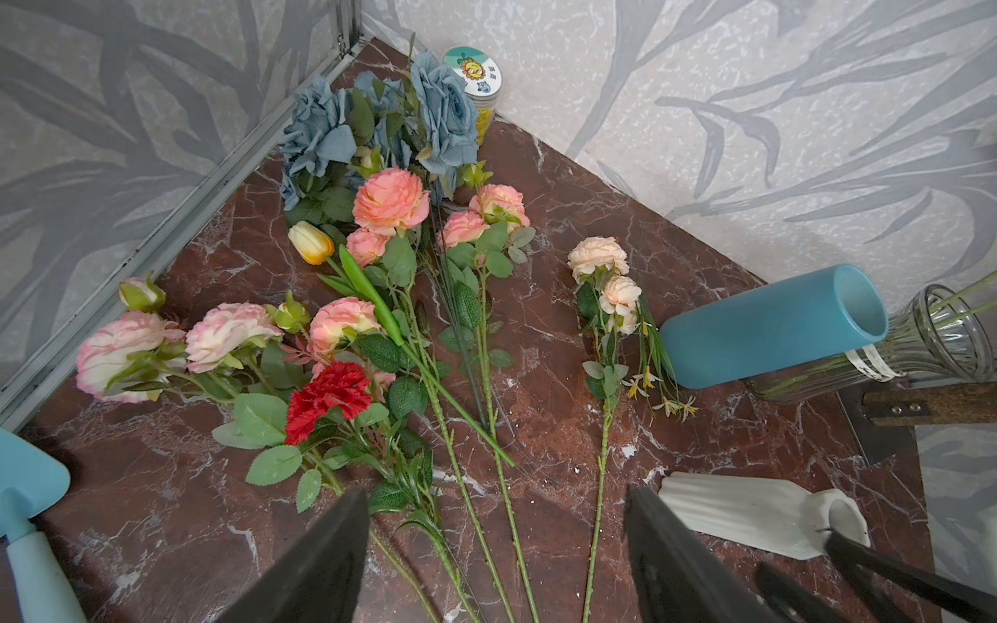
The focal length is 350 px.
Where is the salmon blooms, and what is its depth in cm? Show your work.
Position in the image: (388, 199)
Edge pixels: (357, 194), (428, 208)
Span in the image = sqrt((428 - 357)^2 + (208 - 194)^2) = 72 px
Actual span ≈ 6.7 cm
Depth = focal length * actual span / span in the image = 350 * 6.7 / 72 = 32.6 cm
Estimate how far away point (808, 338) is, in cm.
33.7
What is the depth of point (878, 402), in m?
0.58
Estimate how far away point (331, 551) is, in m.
0.08
